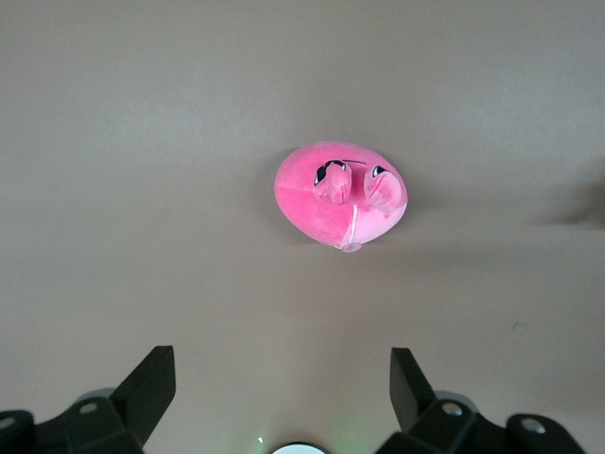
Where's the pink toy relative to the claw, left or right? right
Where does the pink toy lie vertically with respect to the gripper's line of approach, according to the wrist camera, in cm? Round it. up: 8
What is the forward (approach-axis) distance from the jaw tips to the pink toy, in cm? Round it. 26
